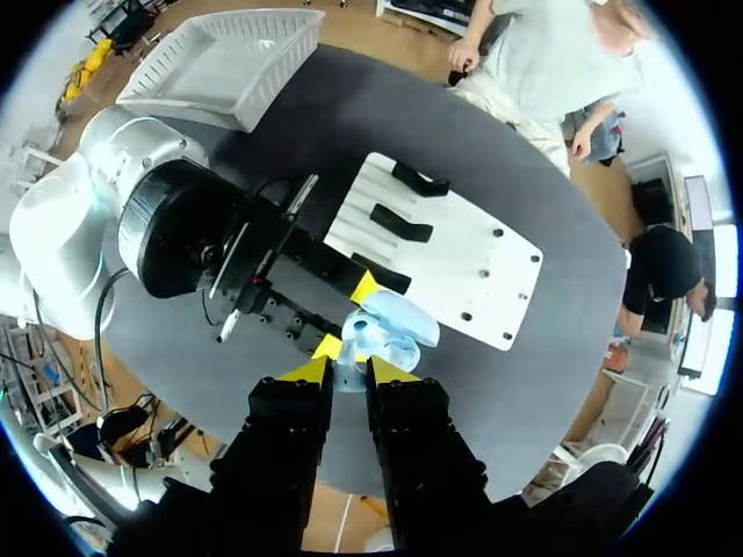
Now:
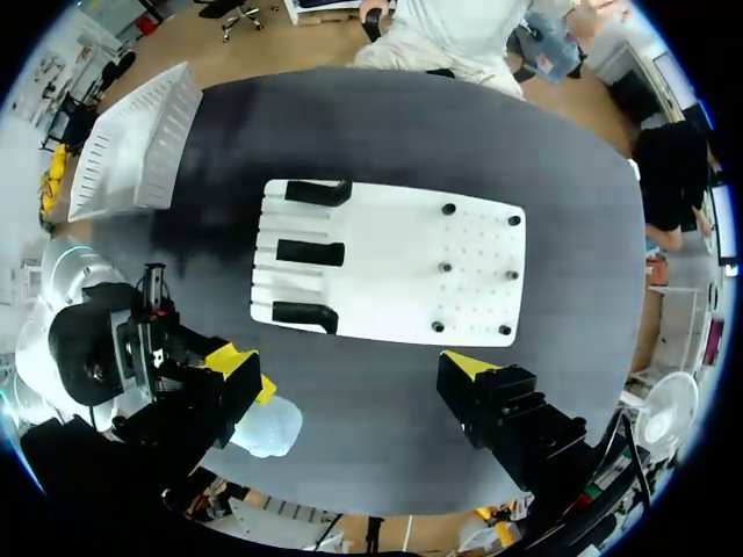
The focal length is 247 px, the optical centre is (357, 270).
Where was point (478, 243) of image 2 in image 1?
[509, 265]
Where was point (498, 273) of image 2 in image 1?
[515, 292]
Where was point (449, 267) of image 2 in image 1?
[487, 275]
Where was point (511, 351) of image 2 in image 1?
[506, 355]
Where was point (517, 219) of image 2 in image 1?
[537, 259]
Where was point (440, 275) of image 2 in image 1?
[480, 278]
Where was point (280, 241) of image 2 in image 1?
[377, 205]
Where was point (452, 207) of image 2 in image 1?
[500, 232]
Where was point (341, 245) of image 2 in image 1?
[430, 227]
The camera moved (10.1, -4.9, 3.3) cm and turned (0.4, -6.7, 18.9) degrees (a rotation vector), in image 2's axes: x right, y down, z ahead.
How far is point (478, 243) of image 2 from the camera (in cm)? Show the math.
Same point in image 1: (509, 265)
Lens distortion: too large to triangulate
Depth by eye ≈ 23.4 cm
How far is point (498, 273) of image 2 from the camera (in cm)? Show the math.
Same point in image 1: (515, 292)
Lens distortion: too large to triangulate
Depth by eye ≈ 23.2 cm
